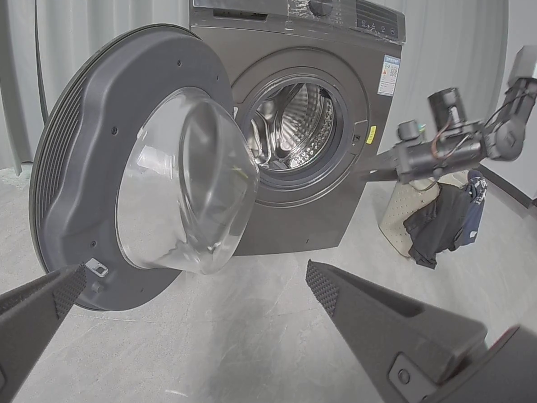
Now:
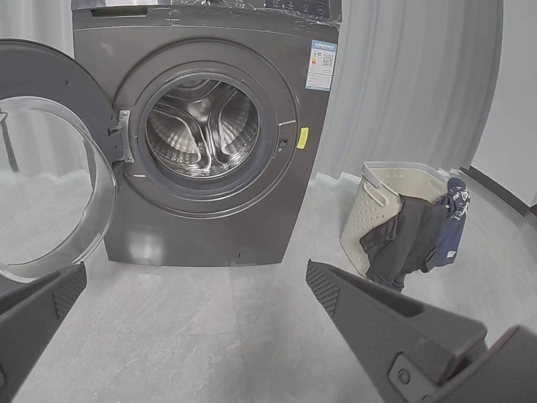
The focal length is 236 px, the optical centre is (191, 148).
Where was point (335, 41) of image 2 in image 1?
[399, 56]
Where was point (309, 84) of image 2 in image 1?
[380, 91]
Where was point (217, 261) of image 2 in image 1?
[287, 248]
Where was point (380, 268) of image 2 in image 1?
[422, 246]
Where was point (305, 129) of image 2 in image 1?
[373, 127]
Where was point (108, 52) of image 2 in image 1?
[228, 51]
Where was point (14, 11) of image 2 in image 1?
[63, 4]
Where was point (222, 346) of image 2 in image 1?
[307, 321]
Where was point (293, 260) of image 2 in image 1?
[346, 245]
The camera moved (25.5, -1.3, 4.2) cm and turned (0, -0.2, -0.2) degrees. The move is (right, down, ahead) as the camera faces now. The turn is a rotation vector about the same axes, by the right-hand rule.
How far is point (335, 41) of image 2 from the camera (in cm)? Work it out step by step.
Match in image 1: (399, 56)
Lens distortion: too large to triangulate
Depth ≈ 44.9 cm
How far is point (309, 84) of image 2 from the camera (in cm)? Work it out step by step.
Match in image 1: (380, 91)
Lens distortion: too large to triangulate
Depth ≈ 49.0 cm
